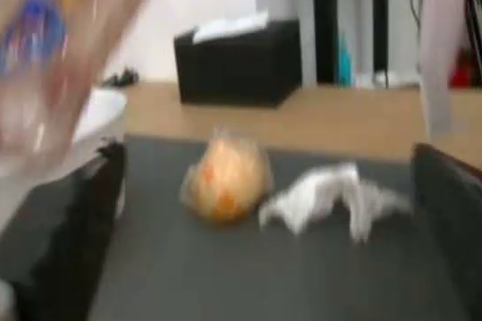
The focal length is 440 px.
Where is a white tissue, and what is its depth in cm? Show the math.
Position in the image: (217, 29)
Opposite edges: (193, 34), (268, 19)
Apparent size = sqrt((268 - 193)^2 + (34 - 19)^2) = 76 px
Actual size: about 13.4 cm
Distance = focal length * actual size / apparent size = 440 * 13.4 / 76 = 77.6 cm
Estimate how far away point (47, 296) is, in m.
0.088
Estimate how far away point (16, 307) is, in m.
0.083
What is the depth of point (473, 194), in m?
0.107
